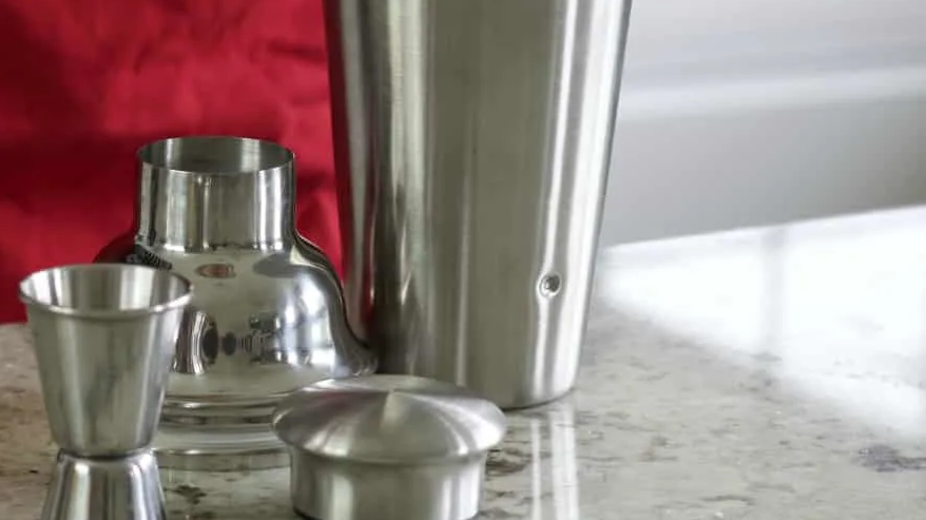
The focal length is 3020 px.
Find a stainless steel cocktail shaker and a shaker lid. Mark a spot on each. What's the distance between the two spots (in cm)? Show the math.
Stainless steel cocktail shaker: pixel (477, 71), depth ≈ 81.1 cm
Shaker lid: pixel (388, 421), depth ≈ 74.9 cm
Difference across the image ≈ 8.9 cm
Depth difference = 81.1 - 74.9 = 6.2 cm
Straight-line distance = √(difference across the image² + depth difference²) = √(8.9² + 6.2²) = 10.8 cm
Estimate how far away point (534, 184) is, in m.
0.825
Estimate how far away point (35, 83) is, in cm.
101.6
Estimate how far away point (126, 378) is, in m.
0.701
